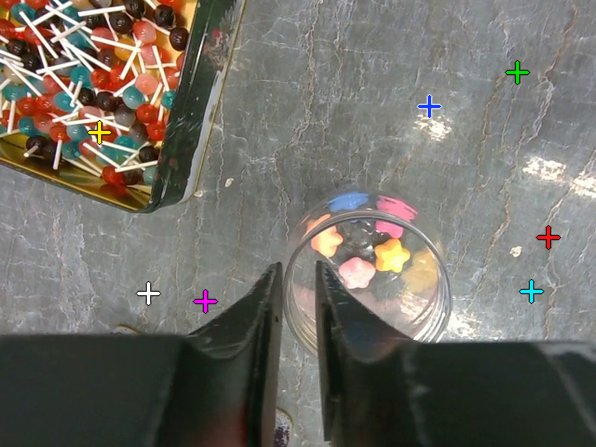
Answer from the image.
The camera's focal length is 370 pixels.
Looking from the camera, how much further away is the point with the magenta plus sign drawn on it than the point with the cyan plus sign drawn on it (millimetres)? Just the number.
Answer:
39
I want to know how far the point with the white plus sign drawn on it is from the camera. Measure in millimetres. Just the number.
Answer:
291
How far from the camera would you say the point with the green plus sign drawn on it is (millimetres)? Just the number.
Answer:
225
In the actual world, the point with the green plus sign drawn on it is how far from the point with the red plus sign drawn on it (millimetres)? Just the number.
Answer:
108
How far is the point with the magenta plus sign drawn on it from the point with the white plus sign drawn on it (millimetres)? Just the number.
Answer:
48
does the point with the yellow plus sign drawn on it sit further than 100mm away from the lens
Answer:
yes
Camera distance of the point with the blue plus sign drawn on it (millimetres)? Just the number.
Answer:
236
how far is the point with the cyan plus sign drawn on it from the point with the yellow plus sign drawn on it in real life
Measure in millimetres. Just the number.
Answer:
319
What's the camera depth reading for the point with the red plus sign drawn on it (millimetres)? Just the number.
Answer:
238
